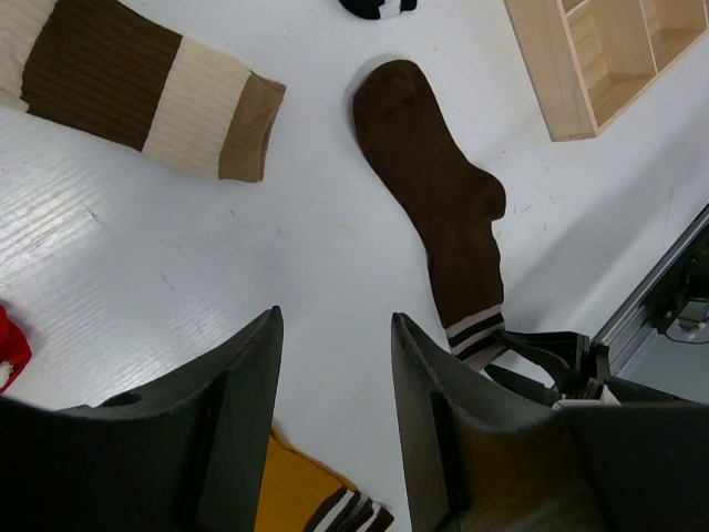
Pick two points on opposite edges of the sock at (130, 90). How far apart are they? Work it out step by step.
Real size: about 7.7 cm
Endpoints: (113, 141), (154, 23)
Apparent size = sqrt((154 - 113)^2 + (141 - 23)^2) = 125 px
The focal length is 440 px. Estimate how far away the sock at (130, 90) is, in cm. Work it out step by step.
Distance = focal length * real size / apparent size = 440 * 7.7 / 125 = 27.1 cm
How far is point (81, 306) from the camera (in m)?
0.272
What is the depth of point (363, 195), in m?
0.358
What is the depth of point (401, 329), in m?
0.124
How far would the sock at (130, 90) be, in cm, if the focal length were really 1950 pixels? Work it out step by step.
Distance = focal length * real size / apparent size = 1950 * 7.7 / 125 = 120.1 cm
